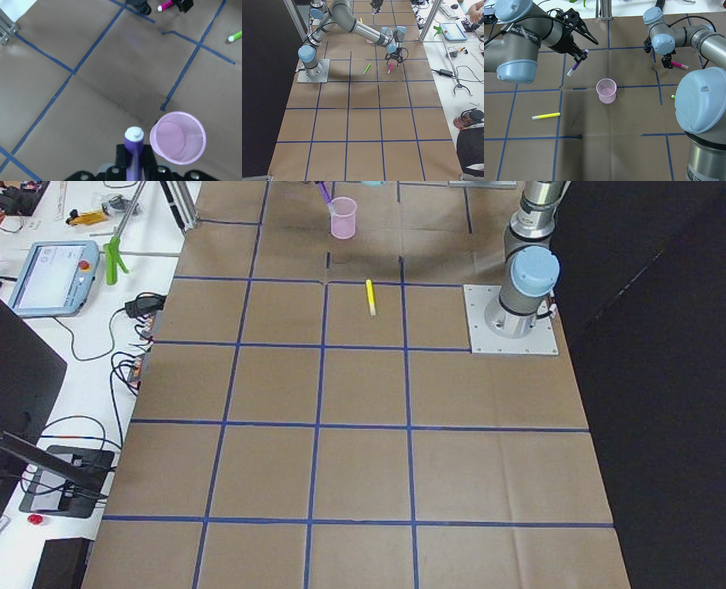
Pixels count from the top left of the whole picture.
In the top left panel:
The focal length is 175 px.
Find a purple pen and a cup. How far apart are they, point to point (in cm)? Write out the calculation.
Purple pen: at (133, 151), depth ≈ 14.4 cm
Cup: at (178, 151), depth ≈ 38.3 cm
Gap in the image plane ≈ 14.0 cm
Depth gap = 38.3 - 14.4 = 23.9 cm
Distance = √(gap in the image plane² + depth gap²) = √(14.0² + 23.9²) = 27.7 cm
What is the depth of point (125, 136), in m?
0.144
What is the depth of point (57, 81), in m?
0.448
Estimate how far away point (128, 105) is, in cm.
42.5
